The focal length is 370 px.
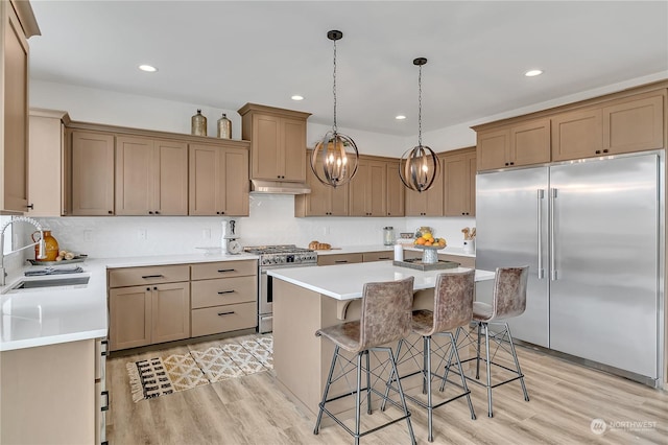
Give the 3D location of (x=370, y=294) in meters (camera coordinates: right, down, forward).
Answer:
(0.20, 0.39, 2.05)

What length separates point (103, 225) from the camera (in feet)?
13.4

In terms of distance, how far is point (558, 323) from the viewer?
3635 mm

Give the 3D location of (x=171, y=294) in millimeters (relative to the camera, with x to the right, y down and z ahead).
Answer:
(-1684, 742, 3883)

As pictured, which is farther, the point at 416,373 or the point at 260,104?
the point at 260,104

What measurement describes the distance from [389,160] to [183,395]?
4346mm

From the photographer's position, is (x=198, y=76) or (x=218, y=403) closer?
(x=218, y=403)

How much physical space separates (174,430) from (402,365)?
163 cm

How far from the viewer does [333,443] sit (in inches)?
89.7

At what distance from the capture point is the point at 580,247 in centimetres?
346

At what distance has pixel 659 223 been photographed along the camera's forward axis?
2.99 meters

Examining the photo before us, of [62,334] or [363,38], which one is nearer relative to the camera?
[62,334]

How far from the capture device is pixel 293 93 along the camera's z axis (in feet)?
13.4

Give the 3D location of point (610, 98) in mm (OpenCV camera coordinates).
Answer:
(2418, -1083, 3277)

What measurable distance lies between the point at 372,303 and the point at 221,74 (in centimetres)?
270

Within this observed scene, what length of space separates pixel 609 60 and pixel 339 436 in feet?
12.0

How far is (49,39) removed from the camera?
286cm

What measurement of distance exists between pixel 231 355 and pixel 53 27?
306 centimetres

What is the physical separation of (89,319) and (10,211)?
0.57 m

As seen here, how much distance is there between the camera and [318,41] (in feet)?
9.41

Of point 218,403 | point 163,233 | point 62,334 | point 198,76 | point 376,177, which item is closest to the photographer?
point 62,334

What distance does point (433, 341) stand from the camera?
305 cm

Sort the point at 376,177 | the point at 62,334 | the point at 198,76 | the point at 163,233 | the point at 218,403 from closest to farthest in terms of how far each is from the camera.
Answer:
the point at 62,334, the point at 218,403, the point at 198,76, the point at 163,233, the point at 376,177
